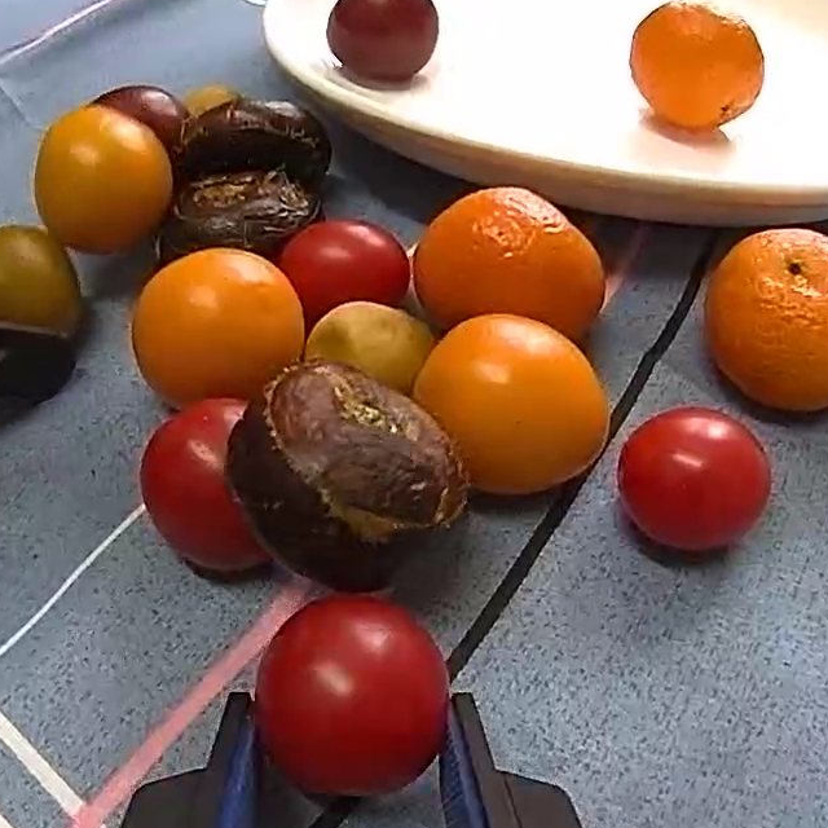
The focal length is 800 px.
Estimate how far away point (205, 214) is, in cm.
19.1
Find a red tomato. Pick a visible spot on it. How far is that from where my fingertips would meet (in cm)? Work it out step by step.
Where the fingertips would meet: pixel (360, 735), depth ≈ 12.9 cm
Red tomato: pixel (351, 692), depth ≈ 10.7 cm
Forward = object depth - fingertip depth = 10.7 - 12.9 = -2.2 cm
Right of the fingertips ≈ -0.1 cm
Down from the fingertips ≈ -1.2 cm
Total distance = √(forward² + right² + down²) = √((-2.2)² + (-0.1)² + (-1.2)²) = 2.5 cm
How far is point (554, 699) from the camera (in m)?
0.136
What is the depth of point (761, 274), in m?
0.152
